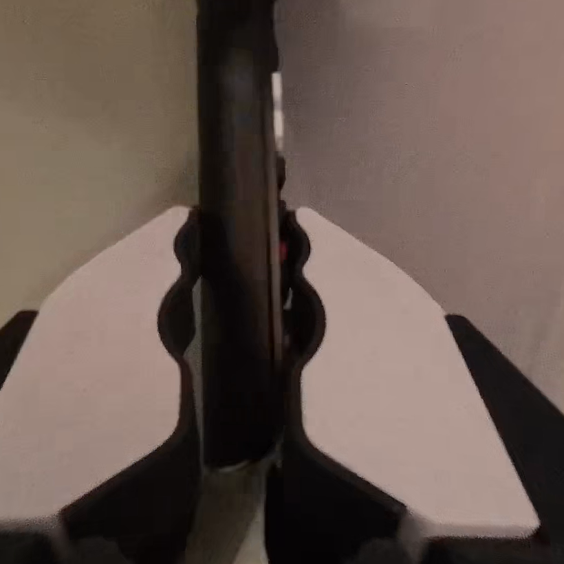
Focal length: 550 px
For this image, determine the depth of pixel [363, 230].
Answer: Roughly 17.7 centimetres.
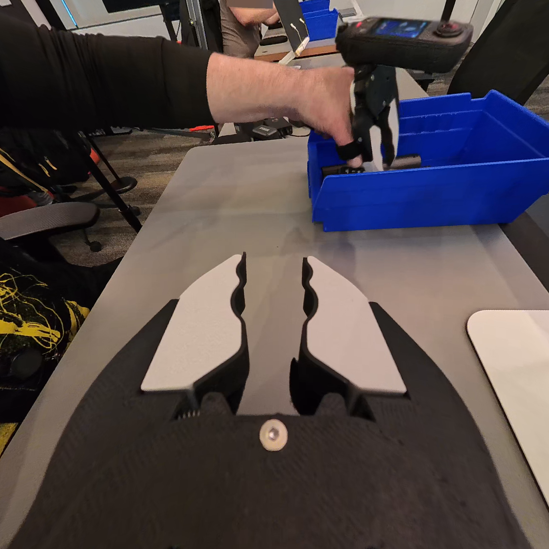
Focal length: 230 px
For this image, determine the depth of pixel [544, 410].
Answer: Roughly 19.7 centimetres.
